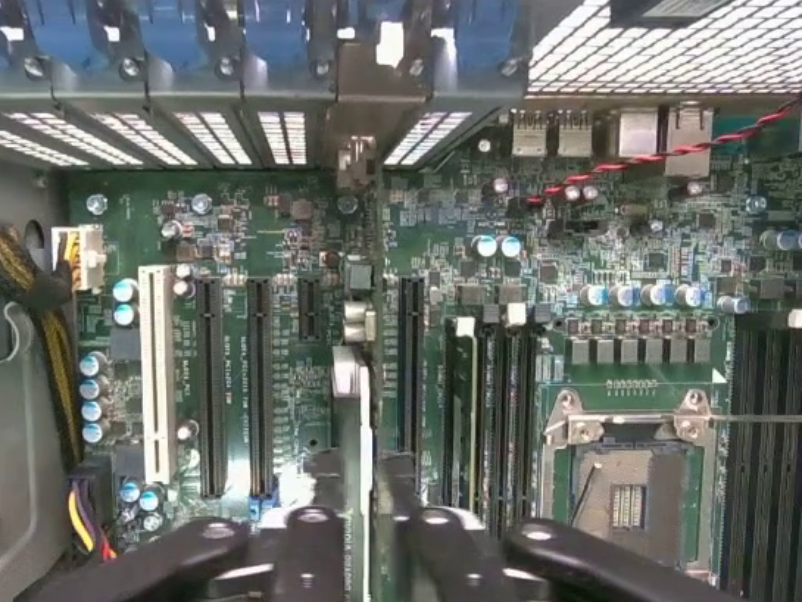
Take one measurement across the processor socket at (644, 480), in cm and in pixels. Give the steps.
Real size: about 7.5 cm
Endpoints: (542, 477), (711, 483)
Size in pixels = sqrt((711 - 542)^2 + (483 - 477)^2) = 169 px
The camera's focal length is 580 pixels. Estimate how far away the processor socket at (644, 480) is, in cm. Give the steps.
Distance = focal length * real size / size in pixels = 580 * 7.5 / 169 = 25.7 cm
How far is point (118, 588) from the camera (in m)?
0.09
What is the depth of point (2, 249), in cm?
16.5
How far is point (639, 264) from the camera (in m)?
0.24
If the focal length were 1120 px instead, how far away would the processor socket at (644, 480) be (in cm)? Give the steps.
Distance = focal length * real size / size in pixels = 1120 * 7.5 / 169 = 49.7 cm
